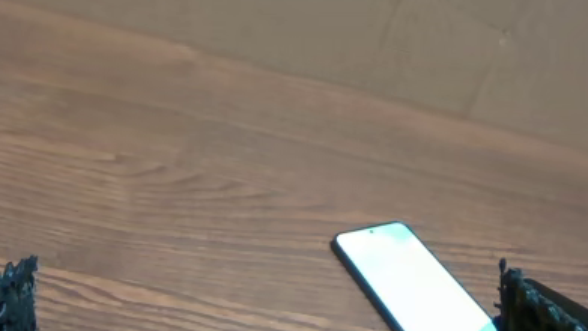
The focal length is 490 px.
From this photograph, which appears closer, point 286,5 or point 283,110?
point 283,110

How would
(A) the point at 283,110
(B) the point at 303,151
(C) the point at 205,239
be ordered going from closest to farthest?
(C) the point at 205,239 → (B) the point at 303,151 → (A) the point at 283,110

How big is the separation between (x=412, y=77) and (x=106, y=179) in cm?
42.5

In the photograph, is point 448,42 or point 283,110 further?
point 448,42

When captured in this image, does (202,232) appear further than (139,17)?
No

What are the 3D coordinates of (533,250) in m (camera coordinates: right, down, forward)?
(0.215, 0.076, 0.456)

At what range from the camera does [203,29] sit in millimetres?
597

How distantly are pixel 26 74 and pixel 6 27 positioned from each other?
10.7 cm

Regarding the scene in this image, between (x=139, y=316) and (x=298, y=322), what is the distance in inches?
3.80

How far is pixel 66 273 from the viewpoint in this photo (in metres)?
0.290

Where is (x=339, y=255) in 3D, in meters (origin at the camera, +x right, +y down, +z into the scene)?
(0.033, 0.066, 0.370)

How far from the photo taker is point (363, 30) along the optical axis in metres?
0.604

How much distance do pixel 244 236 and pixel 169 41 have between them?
337 millimetres

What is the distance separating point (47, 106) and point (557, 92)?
2.026 ft

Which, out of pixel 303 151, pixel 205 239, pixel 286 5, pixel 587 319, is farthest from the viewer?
pixel 286 5

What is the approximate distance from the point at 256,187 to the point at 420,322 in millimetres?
161

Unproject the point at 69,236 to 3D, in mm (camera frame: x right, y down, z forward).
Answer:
(-144, 46, 311)

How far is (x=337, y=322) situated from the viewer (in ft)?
1.054

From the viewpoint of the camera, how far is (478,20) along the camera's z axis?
1.975 ft

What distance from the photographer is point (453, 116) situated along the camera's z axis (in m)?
0.661

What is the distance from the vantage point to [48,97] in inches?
16.72

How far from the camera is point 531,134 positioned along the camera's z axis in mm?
685

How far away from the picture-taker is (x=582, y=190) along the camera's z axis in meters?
0.588
